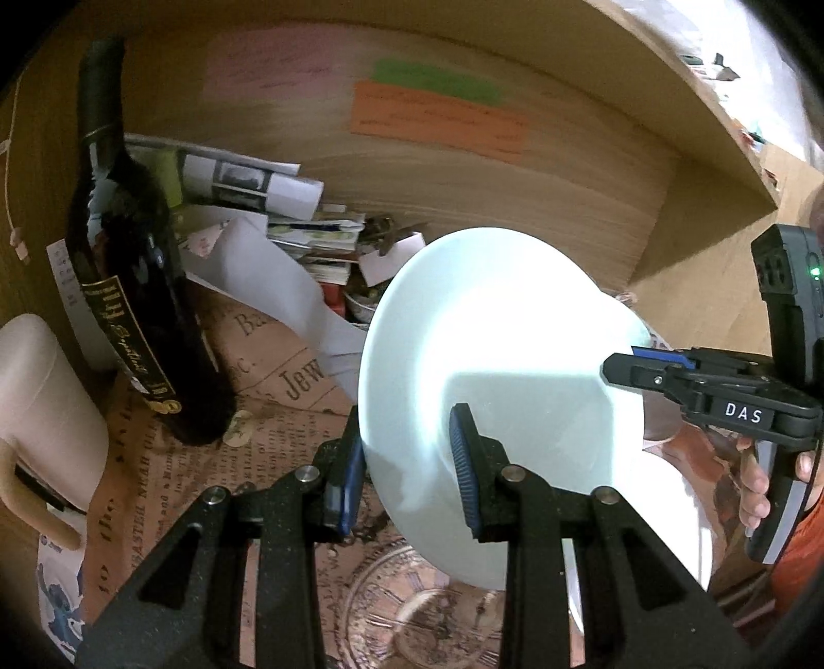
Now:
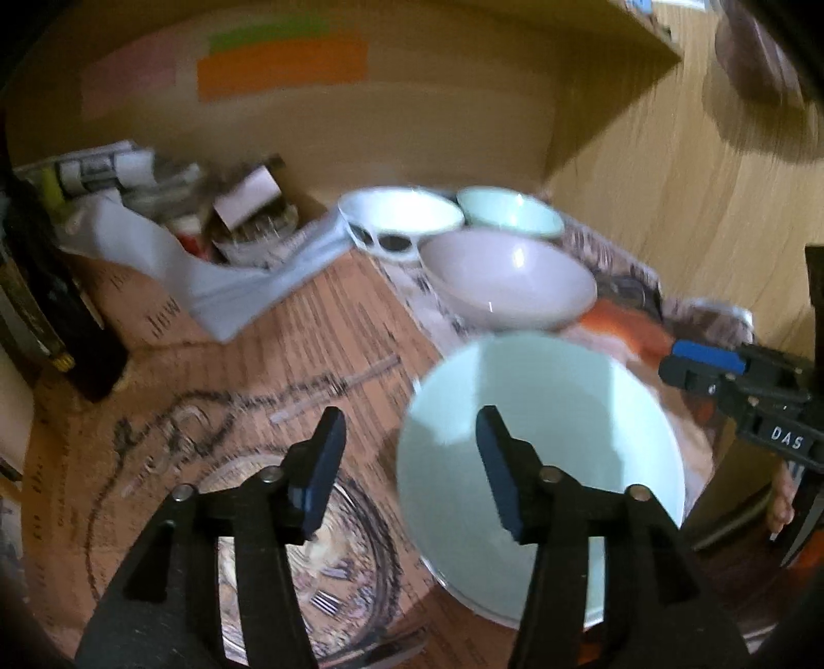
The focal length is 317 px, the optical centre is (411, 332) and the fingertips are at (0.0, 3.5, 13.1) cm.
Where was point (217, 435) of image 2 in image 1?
[379, 521]
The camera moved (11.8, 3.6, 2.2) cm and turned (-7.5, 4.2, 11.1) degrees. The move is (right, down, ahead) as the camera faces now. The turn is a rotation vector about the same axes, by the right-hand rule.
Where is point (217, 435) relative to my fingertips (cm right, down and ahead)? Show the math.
In image 1: (379, 521)
Lens distortion: too large to triangulate
Depth by eye ≈ 17.7 cm
Right of the camera ≈ -13.2 cm
Down from the camera ≈ 7.0 cm
From the fingertips = (right, down, depth) - fingertips = (-13.2, 7.0, 17.7) - (0.0, 3.5, 13.1) = (-13.2, 3.5, 4.6) cm
Between the fingers? no
